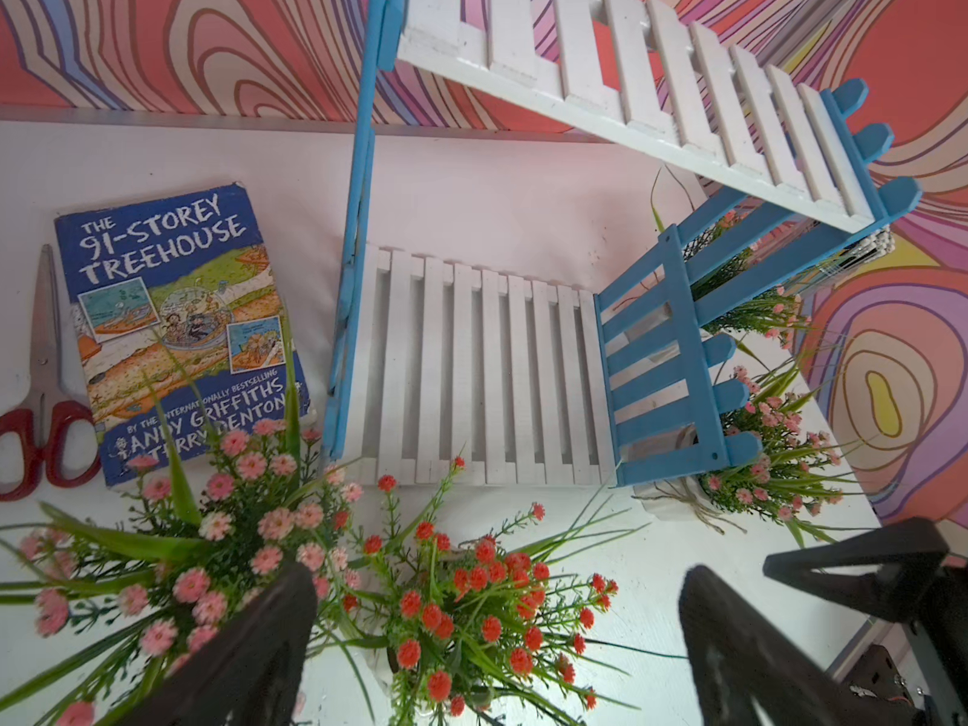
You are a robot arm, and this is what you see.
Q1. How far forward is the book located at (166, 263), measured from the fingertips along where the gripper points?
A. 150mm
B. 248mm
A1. B.

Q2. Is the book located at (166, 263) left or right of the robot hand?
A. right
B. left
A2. B.

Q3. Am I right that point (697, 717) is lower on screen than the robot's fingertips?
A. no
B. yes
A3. B.

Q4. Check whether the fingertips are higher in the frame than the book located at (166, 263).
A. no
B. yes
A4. A.

